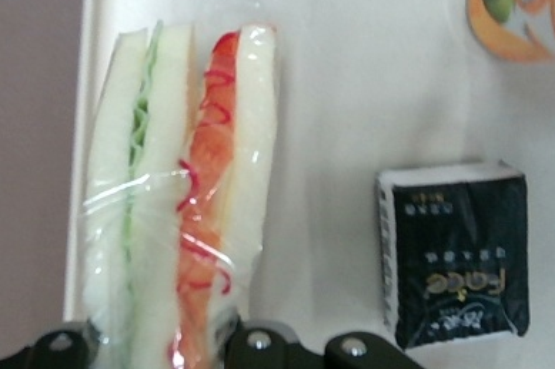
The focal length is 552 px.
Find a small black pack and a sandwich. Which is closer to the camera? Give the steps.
Small black pack: at (455, 251), depth ≈ 21.1 cm
Sandwich: at (181, 234), depth ≈ 13.2 cm
Comparison: 13.2 < 21.1
Closer to the camera: sandwich
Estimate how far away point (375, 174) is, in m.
0.237
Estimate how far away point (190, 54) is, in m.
0.174
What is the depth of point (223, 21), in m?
0.228
